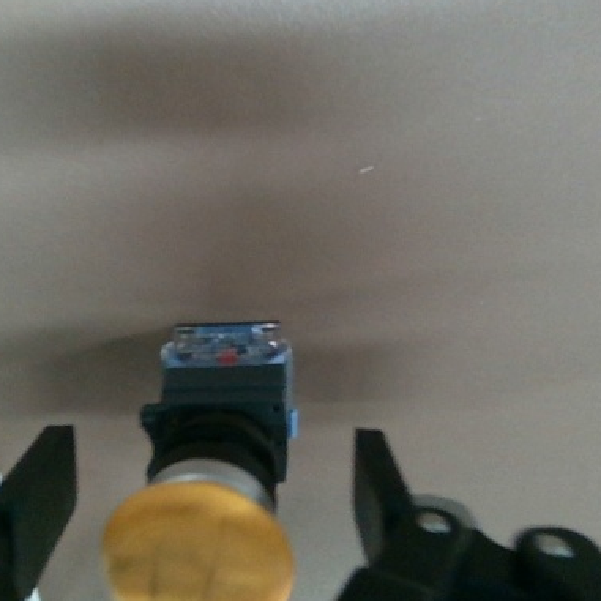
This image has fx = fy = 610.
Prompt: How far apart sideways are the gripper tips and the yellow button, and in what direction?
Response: left: 0.003 metres

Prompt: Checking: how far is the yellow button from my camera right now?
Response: 0.115 metres

